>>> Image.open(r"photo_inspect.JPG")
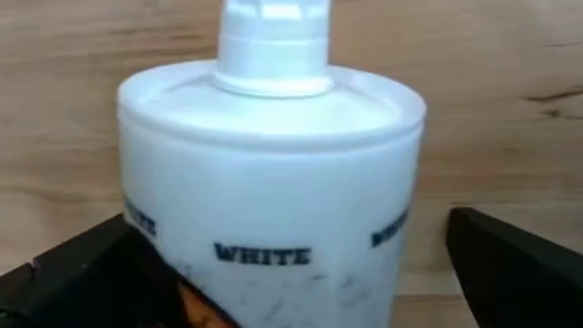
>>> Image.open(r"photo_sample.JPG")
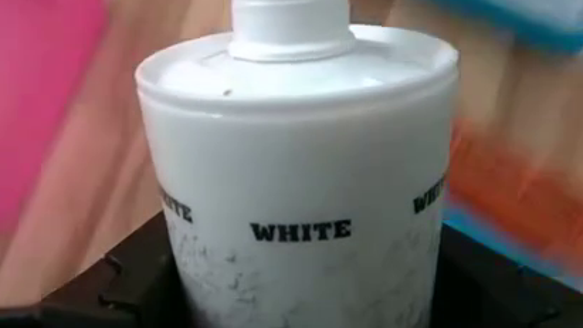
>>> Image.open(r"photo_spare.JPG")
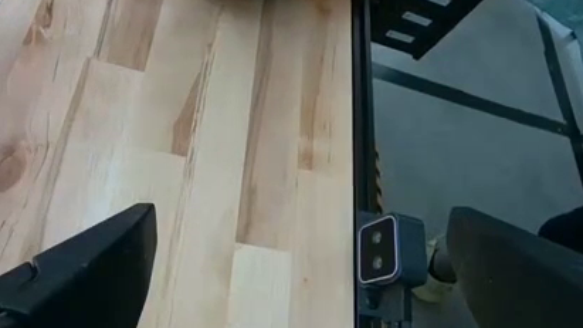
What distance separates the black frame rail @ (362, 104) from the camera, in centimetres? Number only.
43.3
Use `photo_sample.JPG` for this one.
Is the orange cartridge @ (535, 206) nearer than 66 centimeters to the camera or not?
yes
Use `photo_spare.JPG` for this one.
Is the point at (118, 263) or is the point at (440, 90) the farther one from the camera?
point at (440, 90)
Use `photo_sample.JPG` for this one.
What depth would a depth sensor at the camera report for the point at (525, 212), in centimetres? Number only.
27.0
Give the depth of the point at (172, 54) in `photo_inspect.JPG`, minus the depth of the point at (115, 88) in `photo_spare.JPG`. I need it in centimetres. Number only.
-24.7
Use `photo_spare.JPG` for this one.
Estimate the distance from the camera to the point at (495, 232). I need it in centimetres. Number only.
9.3
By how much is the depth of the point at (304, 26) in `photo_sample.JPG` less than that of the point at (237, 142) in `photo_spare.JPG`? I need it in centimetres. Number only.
30.4
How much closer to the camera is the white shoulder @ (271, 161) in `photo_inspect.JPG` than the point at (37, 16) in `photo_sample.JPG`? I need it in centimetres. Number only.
24.0
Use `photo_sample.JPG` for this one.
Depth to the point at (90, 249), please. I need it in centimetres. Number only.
27.7
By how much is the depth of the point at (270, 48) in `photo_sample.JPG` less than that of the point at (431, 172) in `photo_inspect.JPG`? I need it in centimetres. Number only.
4.2
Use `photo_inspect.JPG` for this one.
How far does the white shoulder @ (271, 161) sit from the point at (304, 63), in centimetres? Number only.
1.9
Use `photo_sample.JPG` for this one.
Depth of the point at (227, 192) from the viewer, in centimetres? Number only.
6.1
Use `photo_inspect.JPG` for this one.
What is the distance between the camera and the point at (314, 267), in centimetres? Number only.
7.1
